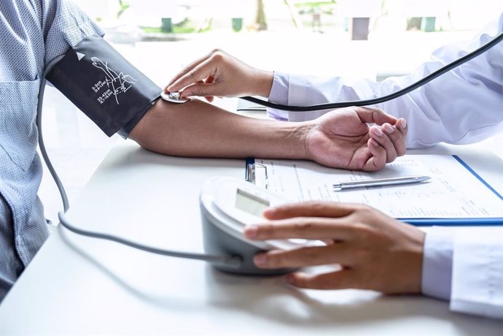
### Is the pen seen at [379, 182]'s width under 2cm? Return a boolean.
true

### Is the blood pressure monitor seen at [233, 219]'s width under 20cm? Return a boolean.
true

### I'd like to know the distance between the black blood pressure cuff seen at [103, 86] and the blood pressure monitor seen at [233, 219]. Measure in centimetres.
37.8

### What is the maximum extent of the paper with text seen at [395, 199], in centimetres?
29.2

